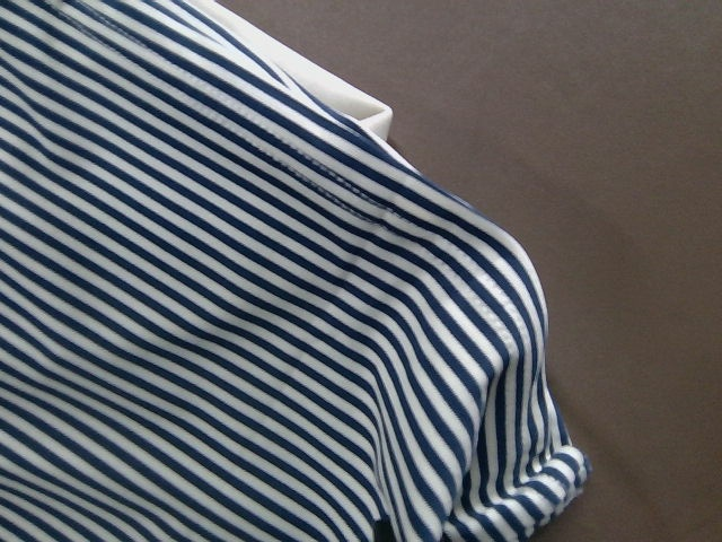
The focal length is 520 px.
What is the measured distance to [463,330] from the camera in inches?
6.82

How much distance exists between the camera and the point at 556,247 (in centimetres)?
17.8

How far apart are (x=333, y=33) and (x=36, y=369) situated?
0.16 meters

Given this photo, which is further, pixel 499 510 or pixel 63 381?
pixel 63 381

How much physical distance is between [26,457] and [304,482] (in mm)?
98

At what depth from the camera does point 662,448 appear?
0.570 feet

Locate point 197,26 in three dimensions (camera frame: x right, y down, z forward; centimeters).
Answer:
(-5.9, -8.7, 18.7)

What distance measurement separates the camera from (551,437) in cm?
17.8

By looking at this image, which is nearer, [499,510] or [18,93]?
[499,510]

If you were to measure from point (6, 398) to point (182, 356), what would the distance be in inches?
2.56

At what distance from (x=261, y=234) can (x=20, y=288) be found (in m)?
0.09

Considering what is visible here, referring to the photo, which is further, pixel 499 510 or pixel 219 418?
pixel 219 418

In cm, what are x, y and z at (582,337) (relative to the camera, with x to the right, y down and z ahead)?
(7.4, 2.3, 17.6)

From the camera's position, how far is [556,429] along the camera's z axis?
17.6 cm

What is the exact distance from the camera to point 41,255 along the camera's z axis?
19.2 centimetres

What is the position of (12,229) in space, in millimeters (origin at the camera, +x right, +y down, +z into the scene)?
(-129, -15, 192)

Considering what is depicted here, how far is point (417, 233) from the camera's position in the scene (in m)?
0.19

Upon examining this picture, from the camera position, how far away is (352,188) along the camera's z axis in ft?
0.61

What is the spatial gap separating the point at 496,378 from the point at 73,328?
0.15 metres

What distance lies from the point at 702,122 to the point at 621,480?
0.12m

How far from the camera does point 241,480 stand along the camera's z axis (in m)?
0.18
